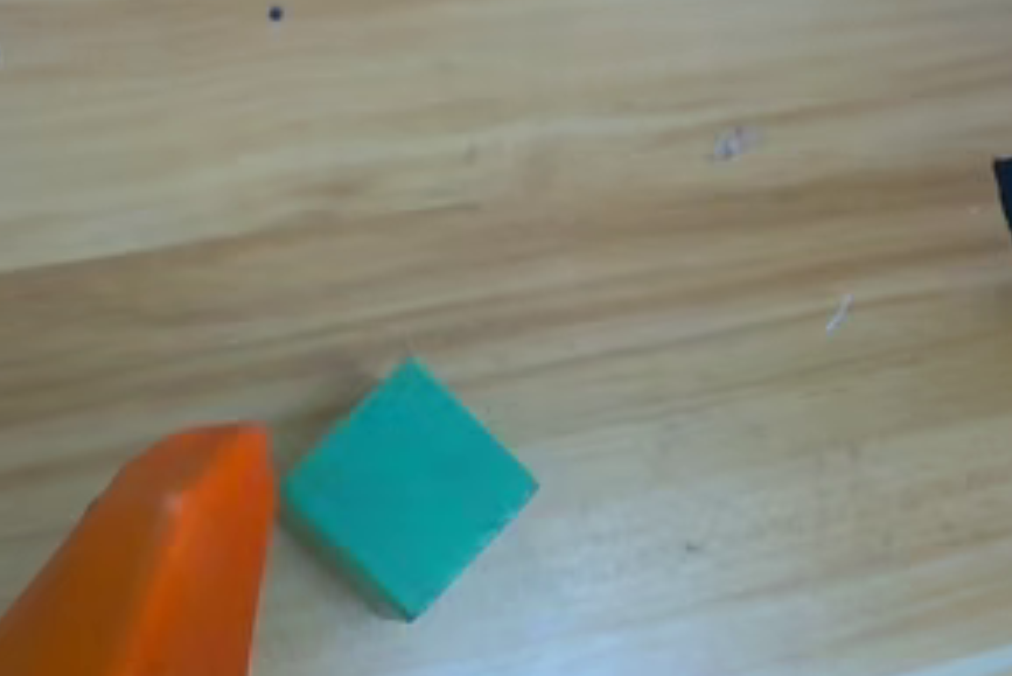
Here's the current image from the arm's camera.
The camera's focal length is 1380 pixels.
* **the green cube grasp width:** 4.2cm
* **depth to the green cube:** 28.8cm
